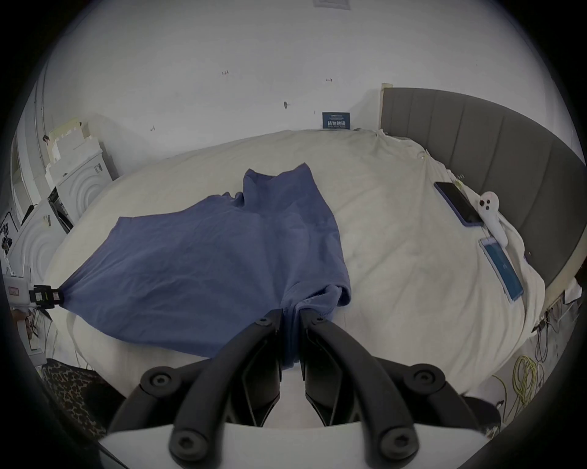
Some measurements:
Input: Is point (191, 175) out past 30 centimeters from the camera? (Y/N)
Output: Y
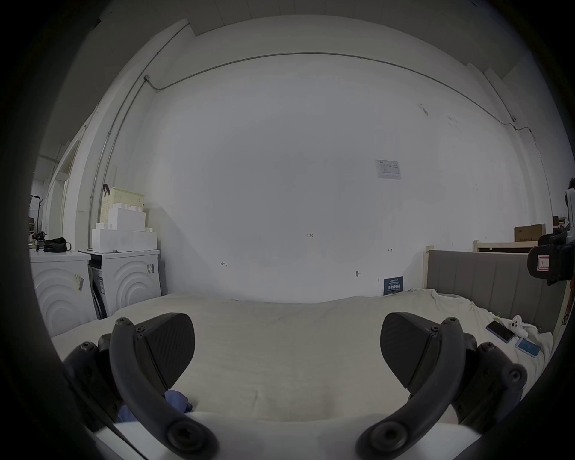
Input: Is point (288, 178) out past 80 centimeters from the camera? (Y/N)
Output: Y
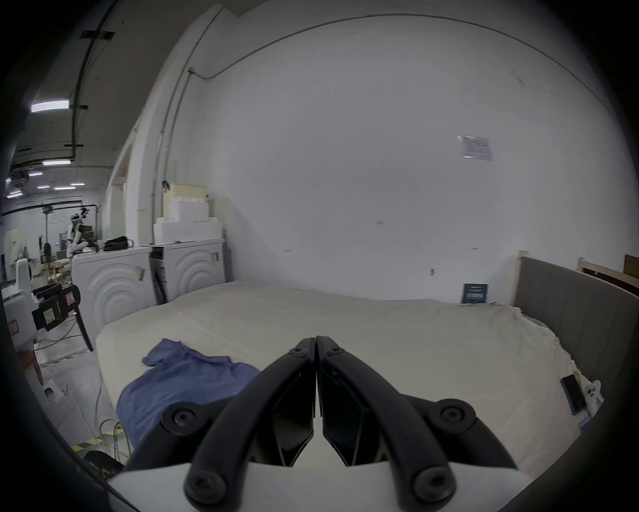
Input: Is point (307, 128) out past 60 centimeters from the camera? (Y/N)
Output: Y
